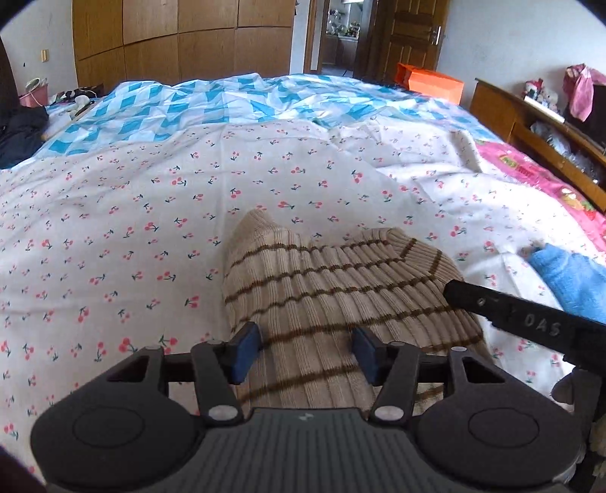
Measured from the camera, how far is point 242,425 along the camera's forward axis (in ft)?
0.18

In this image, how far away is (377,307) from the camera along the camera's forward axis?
17.8 centimetres

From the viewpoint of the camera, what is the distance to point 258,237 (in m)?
0.22

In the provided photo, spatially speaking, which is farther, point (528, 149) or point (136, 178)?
point (528, 149)

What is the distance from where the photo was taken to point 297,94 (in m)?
0.69

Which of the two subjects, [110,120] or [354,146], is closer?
[354,146]

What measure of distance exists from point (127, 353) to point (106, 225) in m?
0.18

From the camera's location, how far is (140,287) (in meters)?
0.22

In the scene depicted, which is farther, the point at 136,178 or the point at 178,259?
the point at 136,178

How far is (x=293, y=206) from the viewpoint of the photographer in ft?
1.03

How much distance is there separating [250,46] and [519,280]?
217.7cm

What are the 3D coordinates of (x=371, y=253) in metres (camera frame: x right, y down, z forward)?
(0.053, -0.008, 0.224)

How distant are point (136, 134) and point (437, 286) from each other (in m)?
0.57

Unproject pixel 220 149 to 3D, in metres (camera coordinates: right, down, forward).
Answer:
(-0.121, -0.163, 0.368)

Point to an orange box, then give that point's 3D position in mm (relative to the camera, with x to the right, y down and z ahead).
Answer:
(428, 82), at (488, -716, 871)

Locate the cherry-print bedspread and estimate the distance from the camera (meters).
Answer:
(152,212), 0.292 meters

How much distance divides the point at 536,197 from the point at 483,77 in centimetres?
183.1

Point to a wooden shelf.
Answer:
(530, 125)

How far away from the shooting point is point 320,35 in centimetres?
293.6

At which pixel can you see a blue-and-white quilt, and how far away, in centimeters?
[227, 102], 55.1 centimeters

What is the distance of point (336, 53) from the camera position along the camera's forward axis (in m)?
3.81
